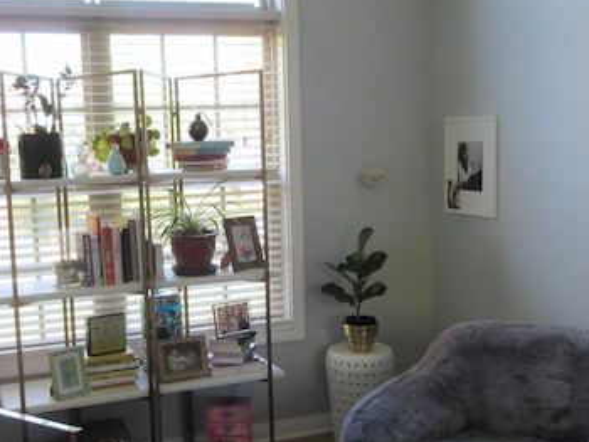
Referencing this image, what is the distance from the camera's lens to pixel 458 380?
3.29 m

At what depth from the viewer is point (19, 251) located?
3.46 metres

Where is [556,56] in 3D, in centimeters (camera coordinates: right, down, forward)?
(112, -71, 347)

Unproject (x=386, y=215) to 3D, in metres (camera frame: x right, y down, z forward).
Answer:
(0.49, -0.03, 4.22)

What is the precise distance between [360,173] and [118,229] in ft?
4.71

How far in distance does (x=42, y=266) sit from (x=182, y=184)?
2.48ft

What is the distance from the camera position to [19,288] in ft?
10.4

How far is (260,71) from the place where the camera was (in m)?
3.38

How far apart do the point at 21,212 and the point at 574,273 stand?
8.06 ft

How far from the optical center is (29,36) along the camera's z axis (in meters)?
3.44

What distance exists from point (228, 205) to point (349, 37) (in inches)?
41.9

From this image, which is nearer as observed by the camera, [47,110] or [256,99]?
[47,110]

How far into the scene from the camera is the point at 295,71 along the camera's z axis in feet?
12.8

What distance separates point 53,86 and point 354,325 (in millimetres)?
1845

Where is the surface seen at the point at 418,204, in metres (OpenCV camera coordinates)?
(0.67, -0.09, 4.30)

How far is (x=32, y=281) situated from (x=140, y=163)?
0.74 m

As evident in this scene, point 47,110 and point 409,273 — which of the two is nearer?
point 47,110

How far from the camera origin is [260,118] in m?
3.65

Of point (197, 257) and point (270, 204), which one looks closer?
point (197, 257)

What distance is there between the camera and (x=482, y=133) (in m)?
3.91

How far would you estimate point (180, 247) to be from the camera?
3.35 m
